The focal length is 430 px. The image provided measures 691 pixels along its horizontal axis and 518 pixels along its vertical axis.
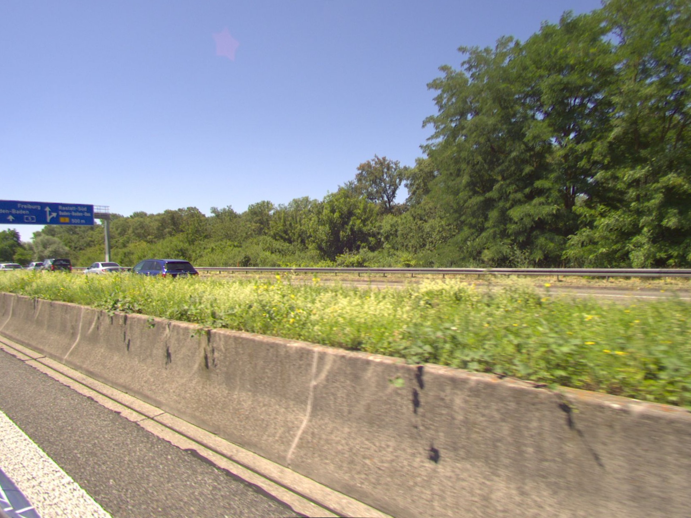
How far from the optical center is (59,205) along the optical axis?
53329mm

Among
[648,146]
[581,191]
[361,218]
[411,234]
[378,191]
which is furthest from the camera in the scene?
[378,191]

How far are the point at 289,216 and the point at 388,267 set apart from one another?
25.9 metres

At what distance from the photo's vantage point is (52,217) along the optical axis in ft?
173

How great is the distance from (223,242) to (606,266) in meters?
45.2

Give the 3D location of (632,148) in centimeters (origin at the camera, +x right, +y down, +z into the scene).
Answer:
(1447, -541, 2221)

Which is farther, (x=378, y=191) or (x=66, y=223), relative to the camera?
(x=378, y=191)

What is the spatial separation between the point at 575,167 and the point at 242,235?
40.8 m

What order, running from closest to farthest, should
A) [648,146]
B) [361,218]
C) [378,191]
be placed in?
1. [648,146]
2. [361,218]
3. [378,191]

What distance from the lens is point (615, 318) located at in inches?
125

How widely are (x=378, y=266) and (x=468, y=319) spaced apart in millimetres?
27367

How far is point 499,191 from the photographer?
79.5 feet

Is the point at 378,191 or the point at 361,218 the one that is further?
the point at 378,191

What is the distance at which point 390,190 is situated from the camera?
78267mm

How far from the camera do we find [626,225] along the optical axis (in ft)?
66.6

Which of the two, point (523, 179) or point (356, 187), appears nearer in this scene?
point (523, 179)

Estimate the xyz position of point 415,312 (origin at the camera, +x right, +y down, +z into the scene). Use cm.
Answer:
(58, 43, 362)

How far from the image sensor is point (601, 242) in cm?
2159

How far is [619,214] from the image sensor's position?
20934mm

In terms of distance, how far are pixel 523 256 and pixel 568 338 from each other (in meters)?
22.5

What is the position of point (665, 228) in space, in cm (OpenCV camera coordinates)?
(1524, -144, 2103)

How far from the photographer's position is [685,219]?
19.0 metres

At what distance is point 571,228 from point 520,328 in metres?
24.0
